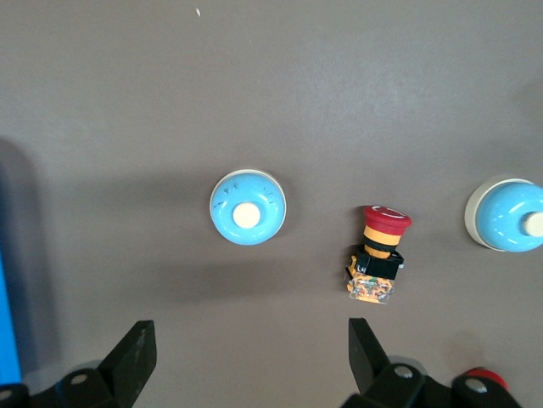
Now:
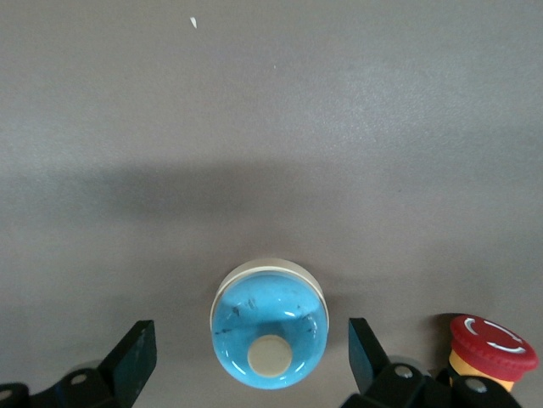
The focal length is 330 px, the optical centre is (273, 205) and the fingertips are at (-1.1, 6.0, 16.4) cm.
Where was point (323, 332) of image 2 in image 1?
[280, 206]
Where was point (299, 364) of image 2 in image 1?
[265, 222]
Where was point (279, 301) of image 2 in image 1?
[252, 184]
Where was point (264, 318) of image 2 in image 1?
[243, 193]
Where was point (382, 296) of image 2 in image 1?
[320, 194]
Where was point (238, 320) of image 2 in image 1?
[227, 195]
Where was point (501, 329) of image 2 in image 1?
[394, 210]
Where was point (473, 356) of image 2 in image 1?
[376, 222]
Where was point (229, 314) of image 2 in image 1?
[222, 193]
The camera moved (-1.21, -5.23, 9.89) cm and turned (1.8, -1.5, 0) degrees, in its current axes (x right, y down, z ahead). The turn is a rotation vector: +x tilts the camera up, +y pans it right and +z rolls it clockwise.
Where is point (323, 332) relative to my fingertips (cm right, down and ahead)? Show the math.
Match in image 1: (280, 206)
Lens distortion: small
Without the rotation = (280, 206) rotated by (-1.8, 1.5, 0) degrees = (289, 216)
Shift in y = 216 - 332 = -116 px
Pixels from centre = 216 - 205 = 11 px
Depth = (focal length × move down - pixels from centre × move ahead) / shift = (330 × (-5.23) - 11 × 9.89) / (-116) = (-1725.9 - 108.79) / (-116) = -1834.69 / (-116) = 15.8 cm
Right of the camera = (x - centre x) × depth / focal length = (323 - 273) × 15.8 / 330 = 2.4 cm
Down from the camera = (y - centre y) × depth / focal length = (332 - 205) × 15.8 / 330 = 6.1 cm
Offset = (right, down, depth) - fingertips = (2.4, 6.1, 15.8) - (-1.1, 6.0, 16.4) = (3.5, 0.1, -0.6) cm
If I closed now, would that point be between the fingertips? maybe
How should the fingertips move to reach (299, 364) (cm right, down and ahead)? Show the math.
Match in image 1: (265, 222)
Lens distortion: small
Without the rotation = (265, 222) rotated by (-1.8, 1.5, 0) degrees = (274, 232)
Shift in y = 232 - 364 = -132 px
Pixels from centre = 232 - 205 = 27 px
Depth = (focal length × move down - pixels from centre × move ahead) / shift = (330 × (-5.23) - 27 × 9.89) / (-132) = (-1725.9 - 267.03) / (-132) = -1992.93 / (-132) = 15.1 cm
Right of the camera = (x - centre x) × depth / focal length = (299 - 273) × 15.1 / 330 = 1.2 cm
Down from the camera = (y - centre y) × depth / focal length = (364 - 205) × 15.1 / 330 = 7.3 cm
Offset = (right, down, depth) - fingertips = (1.2, 7.3, 15.1) - (-1.1, 6.0, 16.4) = (2.3, 1.3, -1.3) cm
If I closed now, would that point be between the fingertips? maybe
